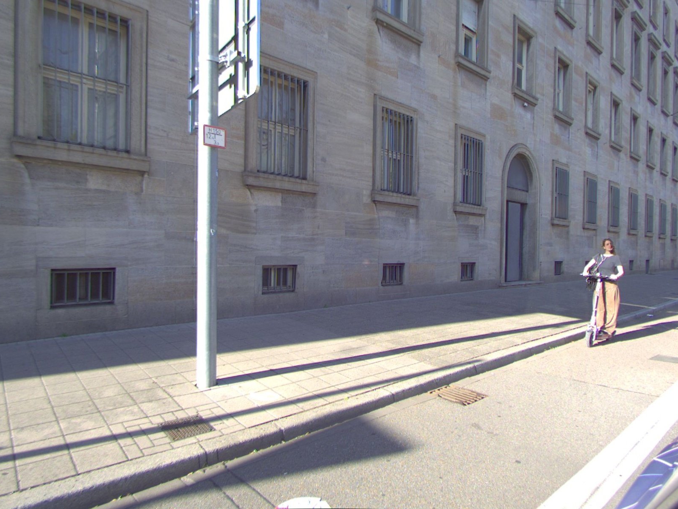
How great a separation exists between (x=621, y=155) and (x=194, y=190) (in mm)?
22465

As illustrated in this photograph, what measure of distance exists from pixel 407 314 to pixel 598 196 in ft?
50.9

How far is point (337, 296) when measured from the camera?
9128mm

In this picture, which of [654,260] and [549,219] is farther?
[654,260]

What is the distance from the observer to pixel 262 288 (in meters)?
7.88

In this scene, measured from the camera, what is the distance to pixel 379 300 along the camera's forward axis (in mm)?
9842

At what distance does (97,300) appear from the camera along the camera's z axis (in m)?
6.12

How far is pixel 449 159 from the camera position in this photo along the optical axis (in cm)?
1182

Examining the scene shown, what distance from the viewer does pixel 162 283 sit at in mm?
6662

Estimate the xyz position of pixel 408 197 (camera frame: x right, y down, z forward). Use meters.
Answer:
(1.73, -1.36, 10.52)

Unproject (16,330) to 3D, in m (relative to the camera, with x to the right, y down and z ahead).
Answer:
(-4.20, 0.96, 5.40)

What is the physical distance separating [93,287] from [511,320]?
731cm

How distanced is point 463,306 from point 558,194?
31.3 feet

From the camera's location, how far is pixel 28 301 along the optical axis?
5521mm

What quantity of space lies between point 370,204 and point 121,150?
5325 mm

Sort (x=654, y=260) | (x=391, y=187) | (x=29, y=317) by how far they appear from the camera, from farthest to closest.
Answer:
(x=654, y=260) > (x=391, y=187) > (x=29, y=317)

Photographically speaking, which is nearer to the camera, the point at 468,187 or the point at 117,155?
the point at 117,155

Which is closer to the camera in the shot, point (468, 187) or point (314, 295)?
point (314, 295)

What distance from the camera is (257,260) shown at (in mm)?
7801

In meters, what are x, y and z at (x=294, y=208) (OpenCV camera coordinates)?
(-0.89, -0.87, 8.32)

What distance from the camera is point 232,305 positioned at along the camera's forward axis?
745 centimetres

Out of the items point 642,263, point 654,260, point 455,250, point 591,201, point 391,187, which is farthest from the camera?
point 654,260

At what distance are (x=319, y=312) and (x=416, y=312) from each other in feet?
6.57
